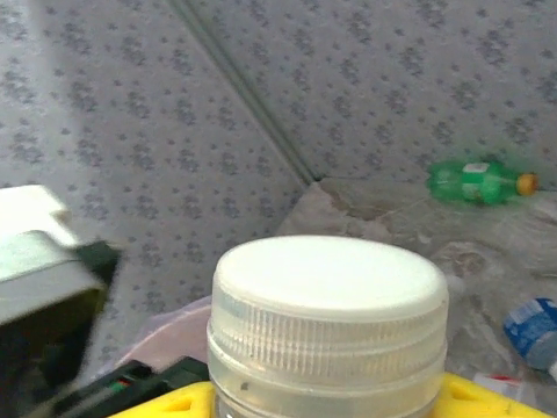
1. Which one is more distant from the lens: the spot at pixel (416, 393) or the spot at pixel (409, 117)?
the spot at pixel (409, 117)
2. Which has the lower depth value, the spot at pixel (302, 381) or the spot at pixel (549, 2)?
the spot at pixel (302, 381)
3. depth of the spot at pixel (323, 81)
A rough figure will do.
770 mm
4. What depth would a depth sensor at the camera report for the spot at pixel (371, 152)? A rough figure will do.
839 mm
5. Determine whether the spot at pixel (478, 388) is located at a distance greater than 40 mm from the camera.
yep
